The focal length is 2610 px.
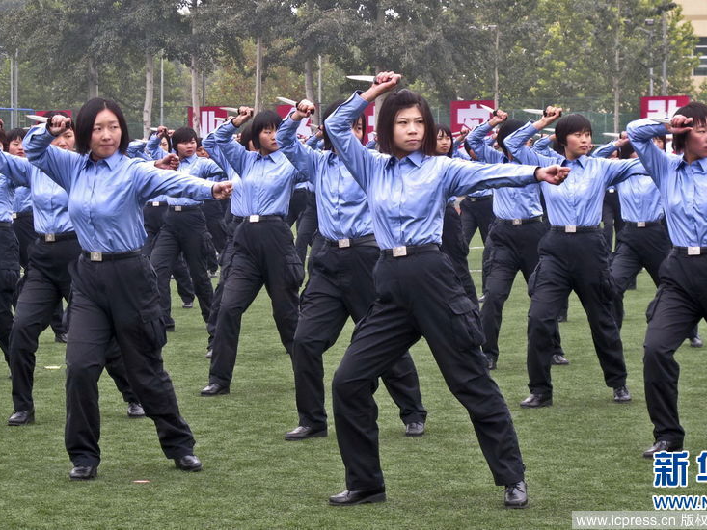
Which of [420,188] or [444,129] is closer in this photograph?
[420,188]

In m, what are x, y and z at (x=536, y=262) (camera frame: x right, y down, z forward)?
(1.53, -0.02, 21.70)

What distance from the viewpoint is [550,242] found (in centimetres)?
1825

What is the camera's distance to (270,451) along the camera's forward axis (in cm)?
1548

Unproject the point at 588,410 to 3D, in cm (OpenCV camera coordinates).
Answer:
(163, 101, 1807)

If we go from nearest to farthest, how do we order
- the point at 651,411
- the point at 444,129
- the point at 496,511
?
the point at 496,511
the point at 651,411
the point at 444,129

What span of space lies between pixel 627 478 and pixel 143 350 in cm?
268

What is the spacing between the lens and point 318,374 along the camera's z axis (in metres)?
16.4

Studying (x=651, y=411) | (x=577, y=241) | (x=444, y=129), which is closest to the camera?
(x=651, y=411)

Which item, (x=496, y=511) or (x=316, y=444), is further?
(x=316, y=444)

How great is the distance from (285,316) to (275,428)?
7.62ft

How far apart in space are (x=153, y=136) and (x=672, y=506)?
14822mm

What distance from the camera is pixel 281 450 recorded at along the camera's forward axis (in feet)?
51.0

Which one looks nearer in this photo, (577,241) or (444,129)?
(577,241)

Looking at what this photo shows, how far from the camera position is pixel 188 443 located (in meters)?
14.5

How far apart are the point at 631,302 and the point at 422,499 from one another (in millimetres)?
19293

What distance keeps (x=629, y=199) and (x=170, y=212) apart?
215 inches

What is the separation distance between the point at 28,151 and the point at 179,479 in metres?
1.98

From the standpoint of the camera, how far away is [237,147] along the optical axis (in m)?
19.6

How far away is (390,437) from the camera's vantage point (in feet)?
53.5

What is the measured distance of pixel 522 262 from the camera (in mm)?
21684

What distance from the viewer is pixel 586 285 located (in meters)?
18.1

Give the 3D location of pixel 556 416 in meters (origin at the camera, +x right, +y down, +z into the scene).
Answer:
(1.37, 1.02, 17.58)
